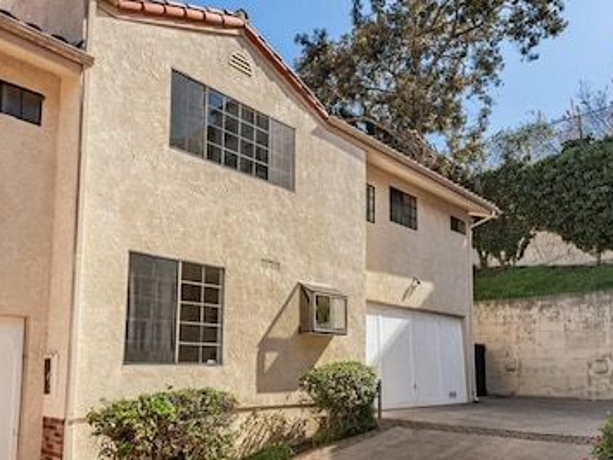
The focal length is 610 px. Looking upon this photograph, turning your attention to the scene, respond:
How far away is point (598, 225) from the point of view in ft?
69.2

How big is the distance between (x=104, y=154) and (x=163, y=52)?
227 centimetres

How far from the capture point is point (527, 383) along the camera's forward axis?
20087 mm

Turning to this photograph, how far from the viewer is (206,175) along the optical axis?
10698 mm

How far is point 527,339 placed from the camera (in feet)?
66.7

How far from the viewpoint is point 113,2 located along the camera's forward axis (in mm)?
9562

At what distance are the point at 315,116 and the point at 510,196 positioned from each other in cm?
1310

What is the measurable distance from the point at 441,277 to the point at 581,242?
23.5 ft

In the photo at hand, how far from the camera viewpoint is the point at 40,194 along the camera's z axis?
8.87 m

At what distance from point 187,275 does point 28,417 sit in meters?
3.09

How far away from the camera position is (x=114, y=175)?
9187 millimetres

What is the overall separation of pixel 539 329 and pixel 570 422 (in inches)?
289

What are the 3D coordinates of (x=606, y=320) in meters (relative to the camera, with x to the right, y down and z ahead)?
(9.36, 2.81, 18.60)

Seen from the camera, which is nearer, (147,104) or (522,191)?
(147,104)

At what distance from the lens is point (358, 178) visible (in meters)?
14.4

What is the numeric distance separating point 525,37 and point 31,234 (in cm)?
2386

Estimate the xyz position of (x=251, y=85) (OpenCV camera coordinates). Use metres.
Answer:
(-1.07, -2.82, 11.93)

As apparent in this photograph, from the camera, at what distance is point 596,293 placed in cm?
1892

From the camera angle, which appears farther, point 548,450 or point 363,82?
point 363,82

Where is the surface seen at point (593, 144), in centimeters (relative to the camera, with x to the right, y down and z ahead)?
(1046, -312, 2181)

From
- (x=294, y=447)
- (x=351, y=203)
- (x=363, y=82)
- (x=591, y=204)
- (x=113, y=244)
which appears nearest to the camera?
(x=113, y=244)

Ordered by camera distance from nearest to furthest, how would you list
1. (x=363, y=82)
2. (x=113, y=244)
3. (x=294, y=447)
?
(x=113, y=244) → (x=294, y=447) → (x=363, y=82)

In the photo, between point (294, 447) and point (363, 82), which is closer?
point (294, 447)
